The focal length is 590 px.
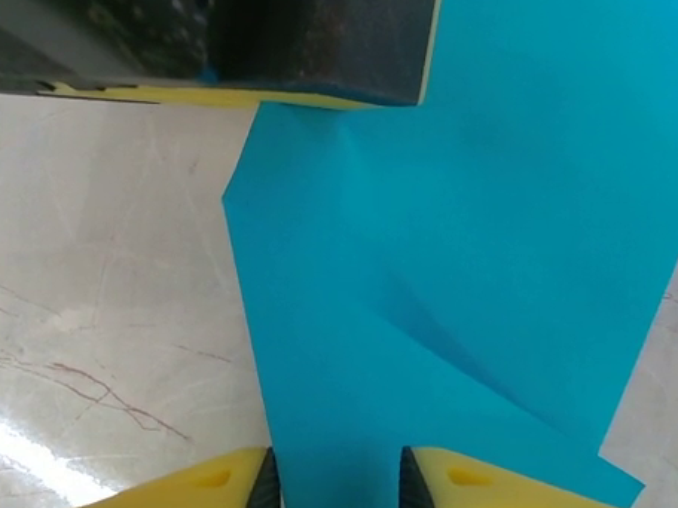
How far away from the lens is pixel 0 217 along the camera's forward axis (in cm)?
12.3

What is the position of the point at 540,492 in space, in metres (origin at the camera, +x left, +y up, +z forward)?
(-0.025, -0.029, 0.072)

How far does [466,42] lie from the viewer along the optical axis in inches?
5.11

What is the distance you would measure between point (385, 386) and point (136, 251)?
60 millimetres

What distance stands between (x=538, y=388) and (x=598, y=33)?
8.0 centimetres

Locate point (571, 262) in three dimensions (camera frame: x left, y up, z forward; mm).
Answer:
(-50, -2, 125)

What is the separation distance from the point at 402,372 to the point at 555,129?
0.063 meters

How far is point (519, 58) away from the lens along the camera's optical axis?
5.12 inches

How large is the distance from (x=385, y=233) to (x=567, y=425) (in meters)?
0.055

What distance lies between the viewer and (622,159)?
12.9 centimetres

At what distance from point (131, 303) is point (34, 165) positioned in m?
0.037

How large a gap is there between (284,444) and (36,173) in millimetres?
78

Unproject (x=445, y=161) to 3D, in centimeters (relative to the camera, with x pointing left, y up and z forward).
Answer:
(-2.3, 2.0, 12.6)

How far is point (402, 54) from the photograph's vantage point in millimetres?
67

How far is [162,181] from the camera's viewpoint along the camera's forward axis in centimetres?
12.5

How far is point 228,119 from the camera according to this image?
128 mm

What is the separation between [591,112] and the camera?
0.130 meters

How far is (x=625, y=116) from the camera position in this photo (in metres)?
0.130
